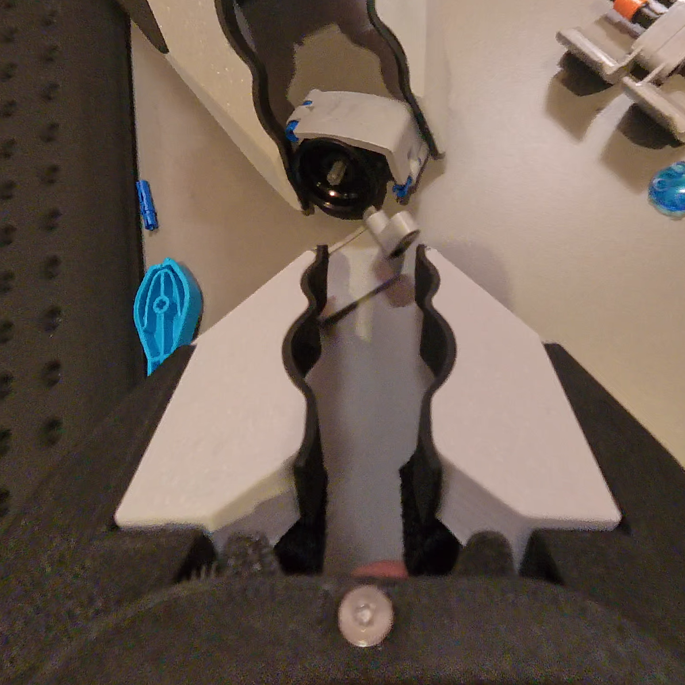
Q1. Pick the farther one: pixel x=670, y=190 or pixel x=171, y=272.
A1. pixel x=171, y=272

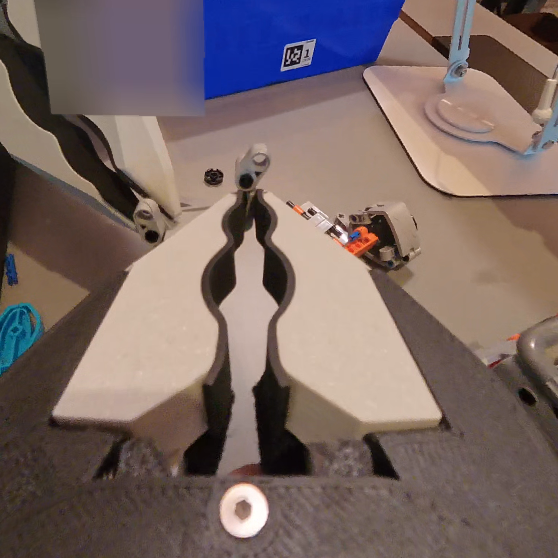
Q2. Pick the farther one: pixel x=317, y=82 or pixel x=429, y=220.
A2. pixel x=317, y=82

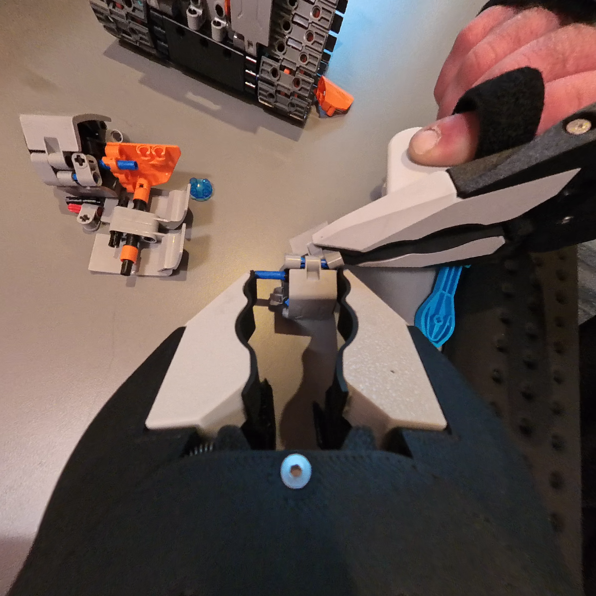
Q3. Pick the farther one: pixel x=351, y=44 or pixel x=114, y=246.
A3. pixel x=351, y=44

